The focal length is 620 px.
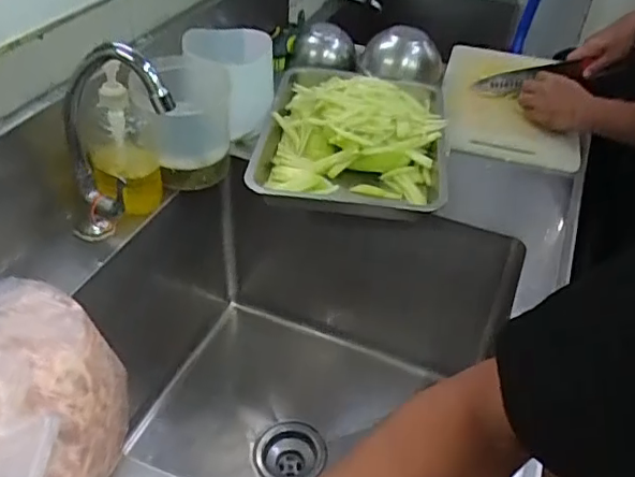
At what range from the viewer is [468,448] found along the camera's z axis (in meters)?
0.392

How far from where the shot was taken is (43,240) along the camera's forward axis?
0.855 m

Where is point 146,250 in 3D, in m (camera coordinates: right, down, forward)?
(-0.320, 0.023, 1.166)

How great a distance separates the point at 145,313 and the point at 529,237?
76.9 cm

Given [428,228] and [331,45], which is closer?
[428,228]

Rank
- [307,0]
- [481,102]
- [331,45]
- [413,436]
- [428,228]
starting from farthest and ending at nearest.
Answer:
1. [307,0]
2. [331,45]
3. [481,102]
4. [428,228]
5. [413,436]

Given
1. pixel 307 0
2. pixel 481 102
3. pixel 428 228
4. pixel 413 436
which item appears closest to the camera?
pixel 413 436

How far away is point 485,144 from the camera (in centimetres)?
103.5

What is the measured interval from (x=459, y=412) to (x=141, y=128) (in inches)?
25.18

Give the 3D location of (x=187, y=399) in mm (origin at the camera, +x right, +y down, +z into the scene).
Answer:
(-240, 295, 1143)

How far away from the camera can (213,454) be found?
1.143 metres

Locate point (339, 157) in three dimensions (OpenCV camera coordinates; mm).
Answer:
(34, -123, 932)

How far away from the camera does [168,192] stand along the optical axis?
922 mm

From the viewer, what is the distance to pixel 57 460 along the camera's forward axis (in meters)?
0.524

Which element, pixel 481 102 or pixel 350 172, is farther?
pixel 481 102

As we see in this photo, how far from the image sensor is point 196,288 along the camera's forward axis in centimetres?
124.2

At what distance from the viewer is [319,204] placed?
87.6 centimetres

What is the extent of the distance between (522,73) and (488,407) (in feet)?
2.652

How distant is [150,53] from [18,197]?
288 mm

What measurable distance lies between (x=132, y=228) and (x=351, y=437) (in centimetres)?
49.2

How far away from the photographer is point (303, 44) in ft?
3.998

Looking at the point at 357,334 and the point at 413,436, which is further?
the point at 357,334

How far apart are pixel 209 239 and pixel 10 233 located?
0.375 m
